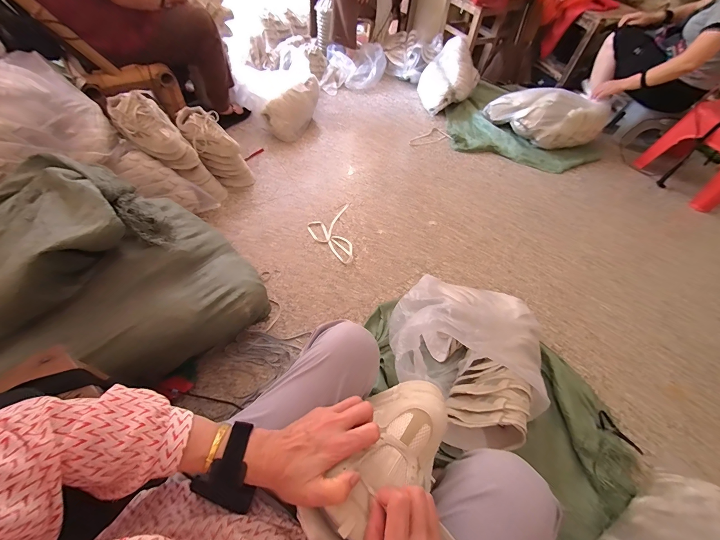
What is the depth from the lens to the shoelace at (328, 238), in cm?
123.3
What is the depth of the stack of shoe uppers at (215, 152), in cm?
124.7
